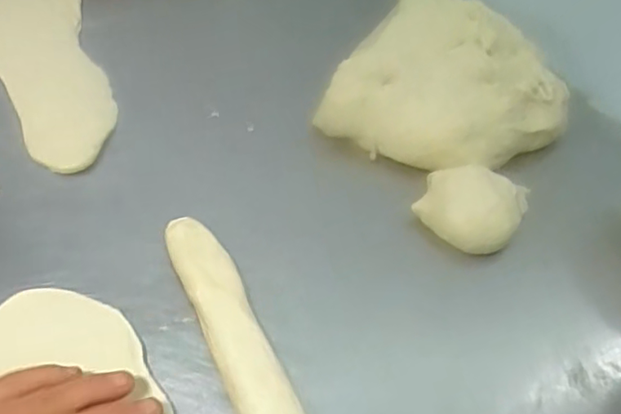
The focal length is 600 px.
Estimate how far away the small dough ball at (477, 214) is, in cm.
44.7
